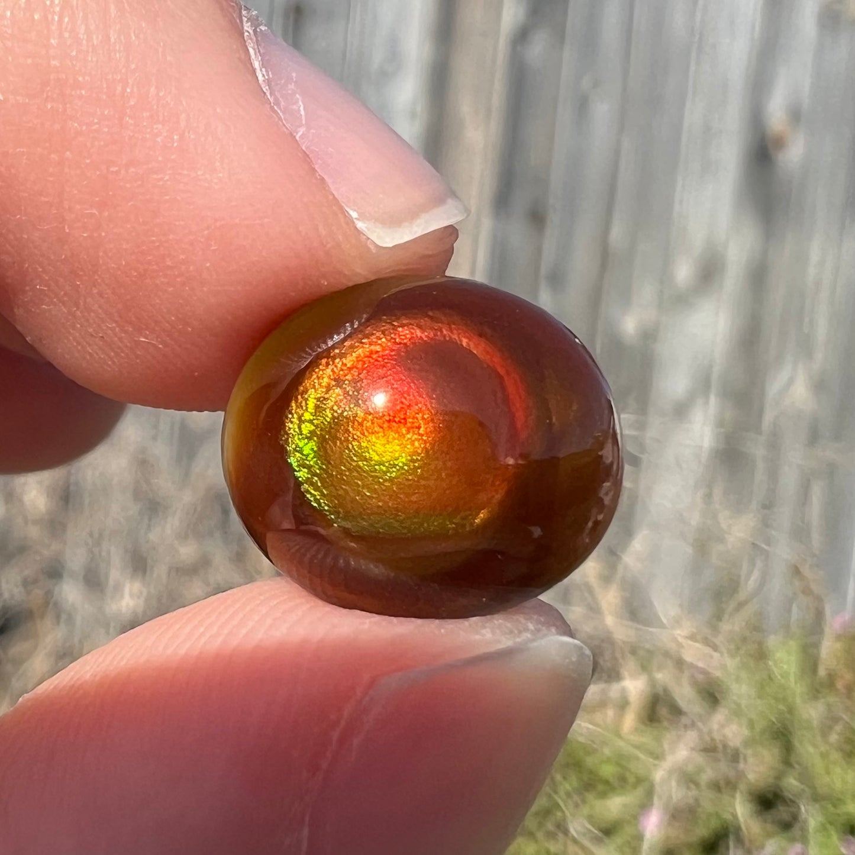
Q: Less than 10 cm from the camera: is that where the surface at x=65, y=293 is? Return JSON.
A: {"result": true}
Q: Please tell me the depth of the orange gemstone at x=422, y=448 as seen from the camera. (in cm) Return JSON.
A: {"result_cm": 6}
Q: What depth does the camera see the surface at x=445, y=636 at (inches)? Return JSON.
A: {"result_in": 3}
